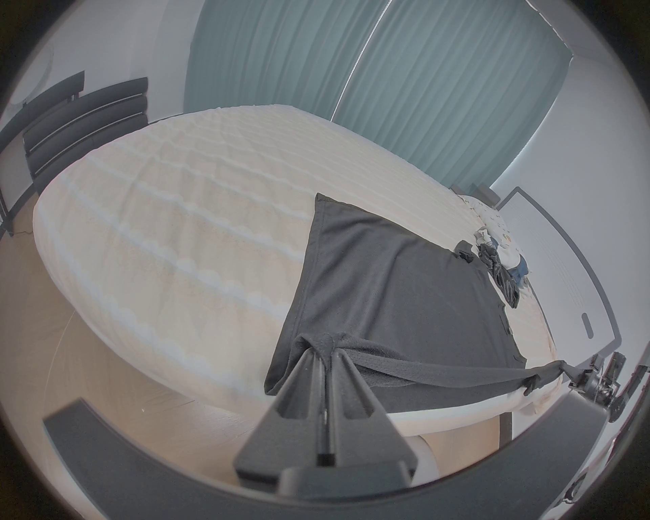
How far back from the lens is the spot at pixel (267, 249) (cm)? 21 centimeters.
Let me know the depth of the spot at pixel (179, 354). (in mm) 109 millimeters.
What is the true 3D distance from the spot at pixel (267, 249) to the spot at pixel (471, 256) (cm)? 54 centimeters.
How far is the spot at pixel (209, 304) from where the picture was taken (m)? 0.14 meters.
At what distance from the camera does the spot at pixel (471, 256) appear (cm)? 42 centimeters.
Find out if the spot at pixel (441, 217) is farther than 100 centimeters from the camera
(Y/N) N.
